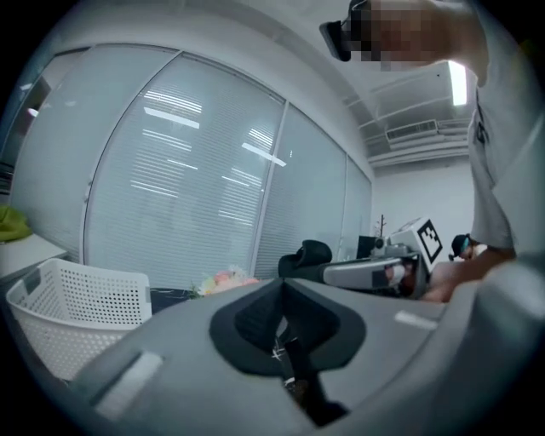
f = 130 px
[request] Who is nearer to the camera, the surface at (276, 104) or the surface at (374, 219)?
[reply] The surface at (276, 104).
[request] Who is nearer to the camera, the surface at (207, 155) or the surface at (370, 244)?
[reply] The surface at (207, 155).
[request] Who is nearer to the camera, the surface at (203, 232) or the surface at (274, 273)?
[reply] The surface at (203, 232).
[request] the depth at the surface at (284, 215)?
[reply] 1.012 m.
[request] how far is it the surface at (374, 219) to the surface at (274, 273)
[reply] 2.204 m.
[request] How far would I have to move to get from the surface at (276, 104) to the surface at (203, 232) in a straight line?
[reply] 1.231 m.
